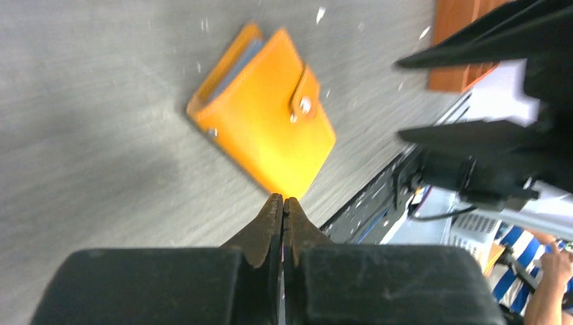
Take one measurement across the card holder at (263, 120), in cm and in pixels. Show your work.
Actual span ≈ 8.2 cm
Edges: (231, 157), (311, 69)
Span in the image = √((311 - 231)² + (157 - 69)²) = 119 px
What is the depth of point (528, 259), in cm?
134.9
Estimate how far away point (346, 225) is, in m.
0.339
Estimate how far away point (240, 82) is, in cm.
16.0
